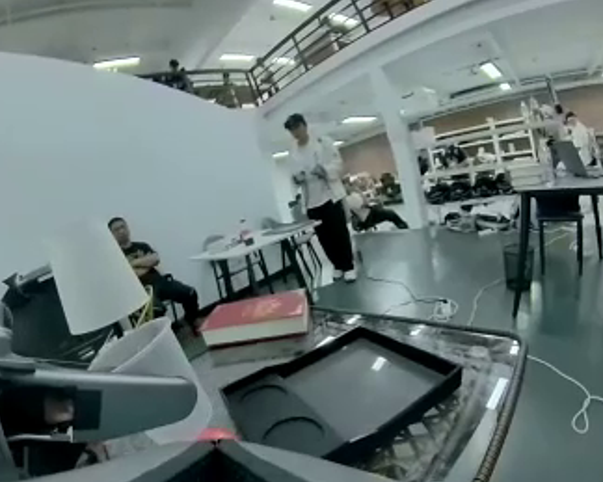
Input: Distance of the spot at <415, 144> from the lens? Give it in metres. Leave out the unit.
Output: 4.182
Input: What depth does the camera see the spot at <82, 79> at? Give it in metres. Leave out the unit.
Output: 2.074
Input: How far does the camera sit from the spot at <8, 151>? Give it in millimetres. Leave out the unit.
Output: 1500
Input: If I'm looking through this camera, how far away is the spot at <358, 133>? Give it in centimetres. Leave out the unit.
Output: 532.6
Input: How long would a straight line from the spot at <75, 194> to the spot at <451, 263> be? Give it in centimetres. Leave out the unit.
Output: 341.4
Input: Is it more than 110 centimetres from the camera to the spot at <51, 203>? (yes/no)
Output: Yes.
